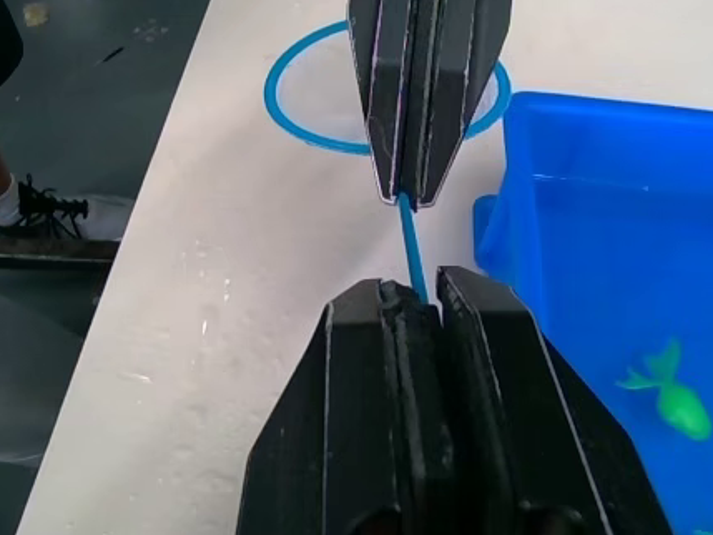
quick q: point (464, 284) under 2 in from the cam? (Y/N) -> N
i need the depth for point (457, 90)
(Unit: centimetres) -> The camera is 12.4 cm from point (457, 90).
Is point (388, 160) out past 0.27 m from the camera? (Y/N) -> N
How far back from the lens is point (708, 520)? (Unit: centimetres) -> It's roughly 25.0 cm from the lens.
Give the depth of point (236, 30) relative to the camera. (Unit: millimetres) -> Close to 412 mm.
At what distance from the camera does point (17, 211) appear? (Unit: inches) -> The camera is 37.9 in from point (17, 211).
